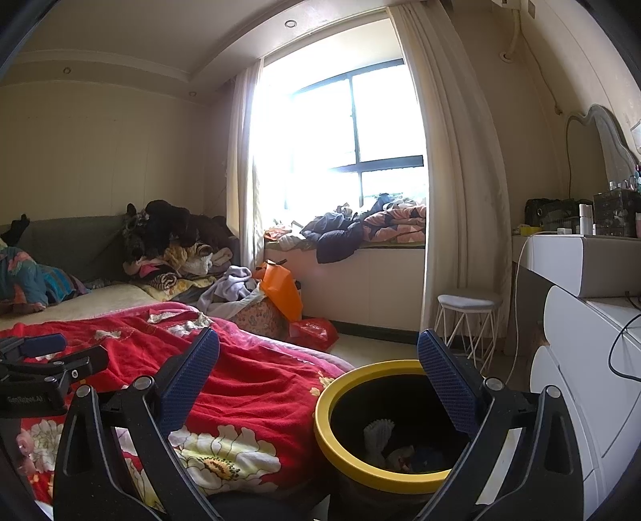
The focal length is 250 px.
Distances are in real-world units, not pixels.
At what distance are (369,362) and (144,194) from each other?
103.59 inches

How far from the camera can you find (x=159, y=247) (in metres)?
1.593

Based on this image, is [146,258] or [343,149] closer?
[146,258]

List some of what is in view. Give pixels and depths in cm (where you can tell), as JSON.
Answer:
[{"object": "orange bag", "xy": [283, 287], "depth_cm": 171.3}, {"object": "white desk", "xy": [577, 261]}, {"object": "white wire-legged stool", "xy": [467, 305]}, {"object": "bin", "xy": [333, 405], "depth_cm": 30.9}, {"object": "quilt", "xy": [248, 397], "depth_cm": 33.5}, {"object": "bright window", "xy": [349, 132]}]

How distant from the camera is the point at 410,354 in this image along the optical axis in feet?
4.581

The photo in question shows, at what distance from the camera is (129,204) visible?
183.0cm

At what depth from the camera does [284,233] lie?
2.159 metres

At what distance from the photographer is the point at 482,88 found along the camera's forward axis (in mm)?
992

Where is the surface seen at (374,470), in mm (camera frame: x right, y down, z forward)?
(55, 202, 172)

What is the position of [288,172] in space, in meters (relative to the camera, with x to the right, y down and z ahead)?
(-0.361, -1.080, 2.781)

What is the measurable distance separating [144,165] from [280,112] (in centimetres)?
171.1

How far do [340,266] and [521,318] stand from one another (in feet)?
4.196

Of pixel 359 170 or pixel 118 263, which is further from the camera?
pixel 359 170

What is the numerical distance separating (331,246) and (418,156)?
123.9 cm

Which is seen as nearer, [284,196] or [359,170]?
[359,170]

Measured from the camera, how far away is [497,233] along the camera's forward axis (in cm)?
109.7

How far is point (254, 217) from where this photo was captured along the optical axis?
6.793 ft

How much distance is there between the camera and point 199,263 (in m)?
1.782
